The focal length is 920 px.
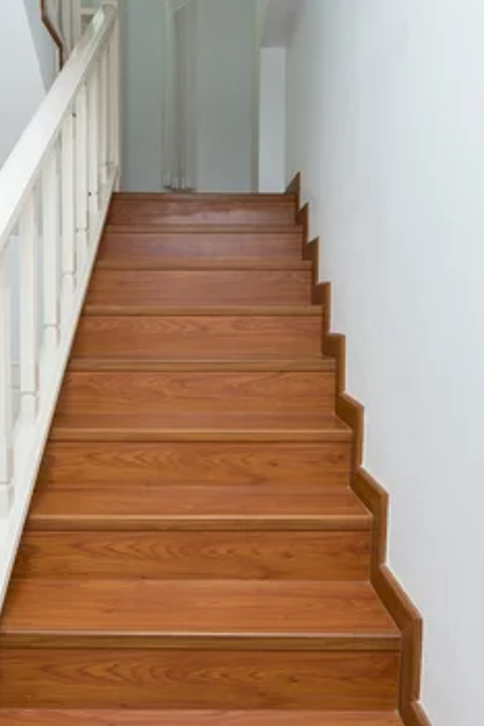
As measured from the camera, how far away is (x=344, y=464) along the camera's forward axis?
2.62m

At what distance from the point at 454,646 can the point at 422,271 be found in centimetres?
72

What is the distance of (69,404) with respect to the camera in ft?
9.37

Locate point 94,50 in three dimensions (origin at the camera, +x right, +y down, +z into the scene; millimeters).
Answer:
(-505, -1067, 3125)

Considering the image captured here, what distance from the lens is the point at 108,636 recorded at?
197 centimetres

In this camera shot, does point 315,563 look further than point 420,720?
Yes

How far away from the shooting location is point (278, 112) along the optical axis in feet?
16.5

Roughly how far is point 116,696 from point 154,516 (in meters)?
0.48

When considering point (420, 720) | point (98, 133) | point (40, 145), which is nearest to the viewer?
point (420, 720)

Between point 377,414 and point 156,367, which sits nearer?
point 377,414

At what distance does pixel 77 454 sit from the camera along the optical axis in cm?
259

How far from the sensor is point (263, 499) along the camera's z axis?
8.16 ft

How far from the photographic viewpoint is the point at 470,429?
154cm

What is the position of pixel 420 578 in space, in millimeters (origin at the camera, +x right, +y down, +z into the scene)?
(360, 434, 1880)

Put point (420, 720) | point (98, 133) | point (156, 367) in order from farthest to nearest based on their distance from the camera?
point (98, 133)
point (156, 367)
point (420, 720)

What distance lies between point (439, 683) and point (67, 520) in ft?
3.26

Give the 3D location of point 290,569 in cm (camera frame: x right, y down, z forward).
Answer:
(12, 51, 231)

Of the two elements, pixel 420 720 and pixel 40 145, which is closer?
pixel 420 720

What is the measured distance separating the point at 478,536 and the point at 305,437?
3.76 feet

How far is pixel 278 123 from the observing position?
5028 mm

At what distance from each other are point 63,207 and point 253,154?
3.00m

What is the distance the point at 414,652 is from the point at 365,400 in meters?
0.81

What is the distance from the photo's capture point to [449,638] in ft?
5.48
